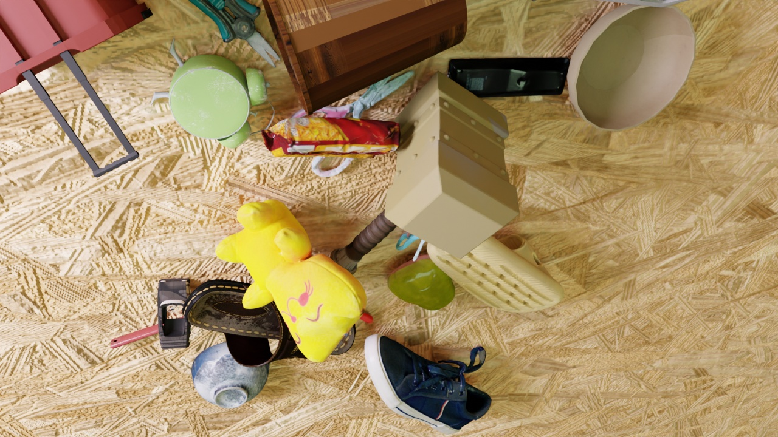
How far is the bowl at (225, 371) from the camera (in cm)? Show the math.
Edges: (194, 360), (258, 393)
True size across the view: about 10.7 cm
Size in the image = sqrt((258 - 194)^2 + (393 - 360)^2) = 72 px
Focal length: about 560 px
Distance from the camera = focal length * true size / size in the image = 560 * 10.7 / 72 = 83.2 cm
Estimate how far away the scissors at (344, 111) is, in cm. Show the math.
Edges: (292, 117), (413, 72)
True size across the view: about 15.1 cm
Size in the image = sqrt((413 - 292)^2 + (117 - 72)^2) = 129 px
Distance from the camera = focal length * true size / size in the image = 560 * 15.1 / 129 = 65.6 cm
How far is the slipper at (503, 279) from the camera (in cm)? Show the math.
Edges: (426, 246), (562, 299)
True size across the view: about 20.5 cm
Size in the image = sqrt((562 - 426)^2 + (299 - 246)^2) = 146 px
Distance from the camera = focal length * true size / size in the image = 560 * 20.5 / 146 = 78.6 cm
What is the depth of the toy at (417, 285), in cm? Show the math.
Edges: (401, 265), (443, 307)
True size across the view: about 8.6 cm
Size in the image = sqrt((443 - 401)^2 + (307 - 265)^2) = 59 px
Distance from the camera = focal length * true size / size in the image = 560 * 8.6 / 59 = 81.6 cm
